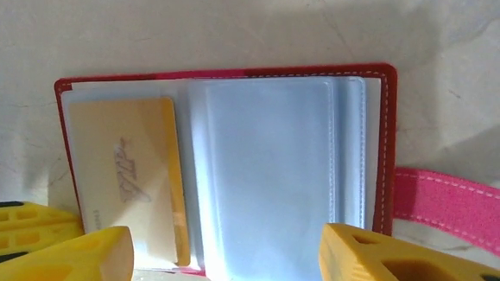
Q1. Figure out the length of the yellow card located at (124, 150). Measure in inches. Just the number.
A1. 3.5

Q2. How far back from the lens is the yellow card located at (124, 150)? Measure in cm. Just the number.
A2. 16.4

